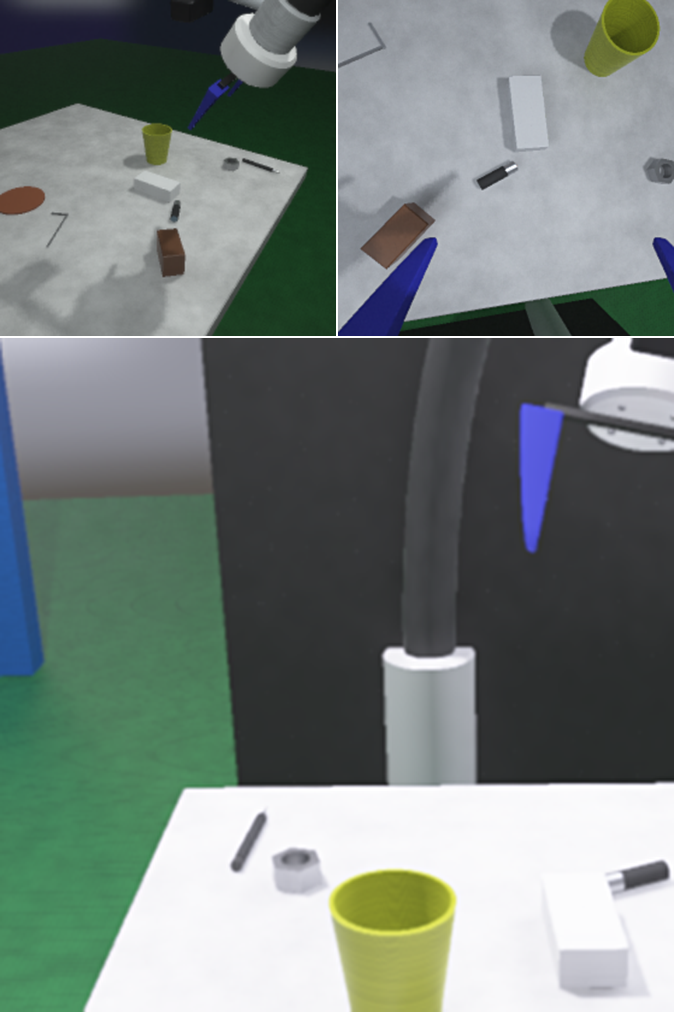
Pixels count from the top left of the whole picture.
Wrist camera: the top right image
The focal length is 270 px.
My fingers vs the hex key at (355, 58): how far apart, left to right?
Probably 21.2 cm to the left.
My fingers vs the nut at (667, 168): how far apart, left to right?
Probably 17.1 cm to the right.
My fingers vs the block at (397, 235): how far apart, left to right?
Probably 14.7 cm to the left.
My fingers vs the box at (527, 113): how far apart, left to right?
Probably 2.0 cm to the left.
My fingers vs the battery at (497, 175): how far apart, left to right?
Probably 5.5 cm to the left.
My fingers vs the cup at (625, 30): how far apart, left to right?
Probably 10.1 cm to the right.
